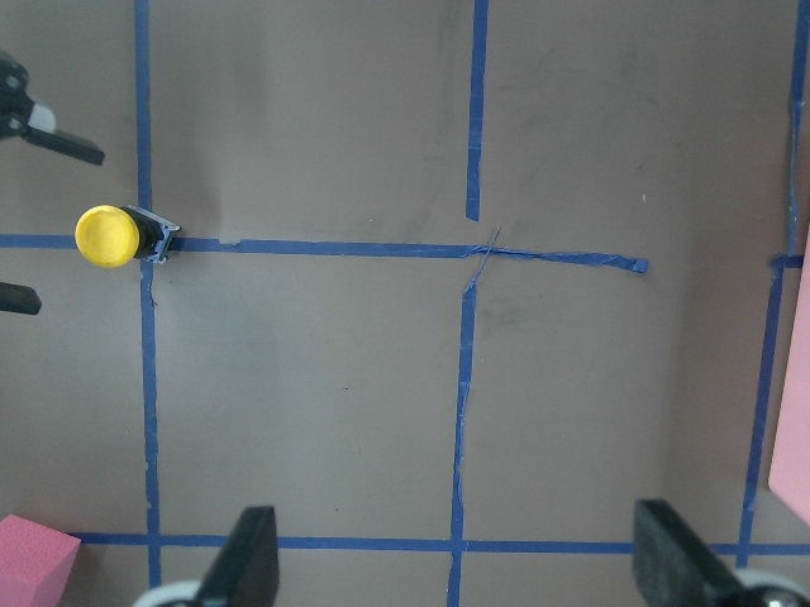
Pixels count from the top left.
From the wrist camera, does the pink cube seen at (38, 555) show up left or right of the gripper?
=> left
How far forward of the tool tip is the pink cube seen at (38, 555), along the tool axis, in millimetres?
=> 256
